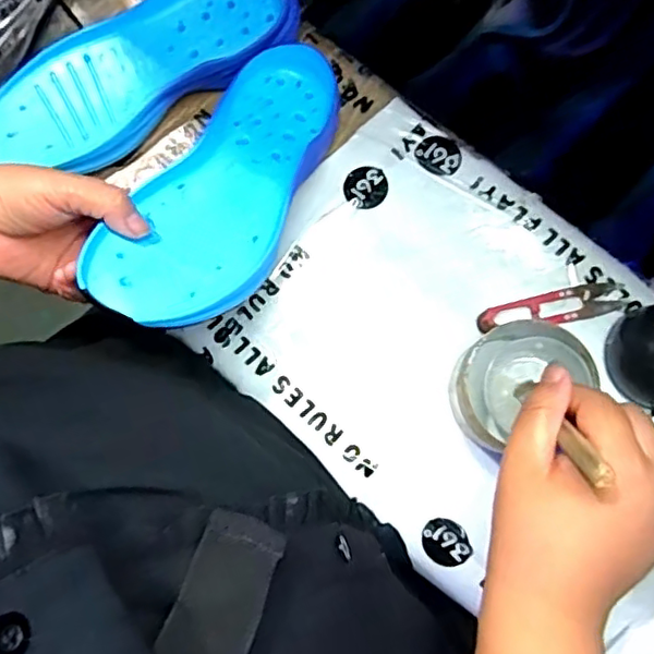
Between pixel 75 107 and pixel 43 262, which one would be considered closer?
pixel 43 262

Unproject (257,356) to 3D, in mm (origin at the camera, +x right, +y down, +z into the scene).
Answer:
(-49, 21, 460)

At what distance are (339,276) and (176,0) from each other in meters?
0.239

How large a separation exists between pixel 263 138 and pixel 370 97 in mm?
99

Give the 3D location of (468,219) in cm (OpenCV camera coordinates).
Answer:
(10.2, -7.8, 47.2)

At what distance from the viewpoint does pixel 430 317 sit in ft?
1.527

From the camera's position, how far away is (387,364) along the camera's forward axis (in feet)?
1.509

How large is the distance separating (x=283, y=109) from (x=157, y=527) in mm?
316

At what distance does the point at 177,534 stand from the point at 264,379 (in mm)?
203

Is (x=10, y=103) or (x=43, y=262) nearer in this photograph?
(x=43, y=262)

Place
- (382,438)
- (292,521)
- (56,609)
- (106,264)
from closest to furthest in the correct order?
1. (56,609)
2. (292,521)
3. (106,264)
4. (382,438)

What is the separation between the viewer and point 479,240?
46.9 centimetres

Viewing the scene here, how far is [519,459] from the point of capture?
0.318 m

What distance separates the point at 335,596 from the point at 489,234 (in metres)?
0.277

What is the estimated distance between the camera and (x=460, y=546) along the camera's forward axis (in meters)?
0.432

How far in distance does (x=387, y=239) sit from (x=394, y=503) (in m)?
0.186

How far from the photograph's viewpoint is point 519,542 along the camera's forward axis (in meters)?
0.308

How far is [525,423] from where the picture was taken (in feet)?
1.069

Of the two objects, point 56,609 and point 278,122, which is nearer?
point 56,609

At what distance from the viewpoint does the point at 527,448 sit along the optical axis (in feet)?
1.045

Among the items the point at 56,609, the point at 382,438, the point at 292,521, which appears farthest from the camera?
the point at 382,438

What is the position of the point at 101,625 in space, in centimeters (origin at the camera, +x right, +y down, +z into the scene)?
(-6.6, 8.8, 19.3)

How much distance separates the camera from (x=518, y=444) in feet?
1.056
